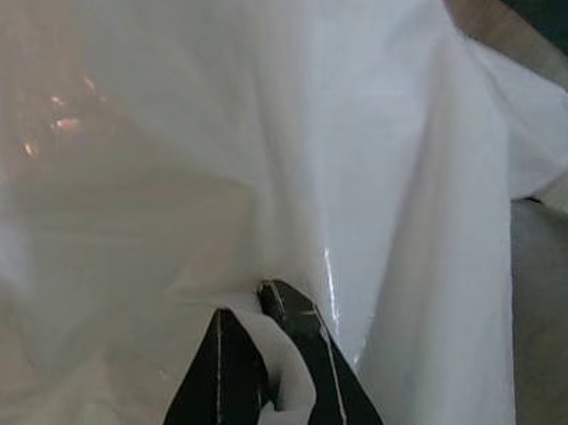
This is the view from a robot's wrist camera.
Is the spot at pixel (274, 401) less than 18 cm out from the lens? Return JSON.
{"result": true}

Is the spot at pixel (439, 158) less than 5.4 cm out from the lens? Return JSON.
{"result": false}

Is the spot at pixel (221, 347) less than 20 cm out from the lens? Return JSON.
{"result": true}

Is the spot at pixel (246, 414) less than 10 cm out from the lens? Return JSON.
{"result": true}

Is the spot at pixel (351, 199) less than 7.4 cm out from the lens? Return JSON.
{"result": false}

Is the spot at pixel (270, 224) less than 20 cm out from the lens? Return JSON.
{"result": true}

